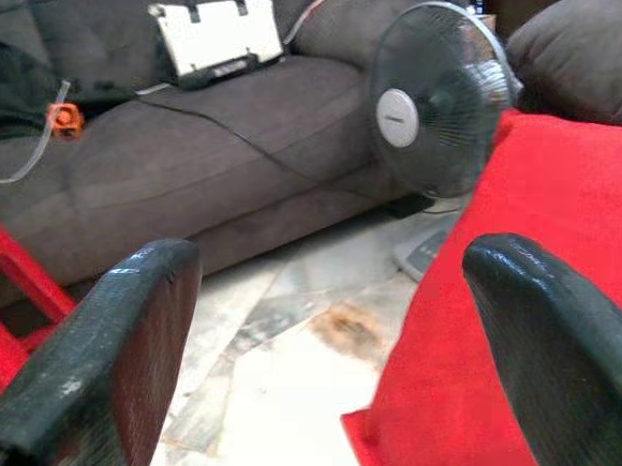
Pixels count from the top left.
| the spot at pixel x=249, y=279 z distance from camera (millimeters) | 1140 |
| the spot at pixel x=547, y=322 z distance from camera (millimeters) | 72 |
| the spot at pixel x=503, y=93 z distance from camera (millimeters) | 652 |
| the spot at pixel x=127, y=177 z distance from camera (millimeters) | 859 |
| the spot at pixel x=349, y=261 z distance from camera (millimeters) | 1123 |
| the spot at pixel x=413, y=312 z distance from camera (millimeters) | 608 |
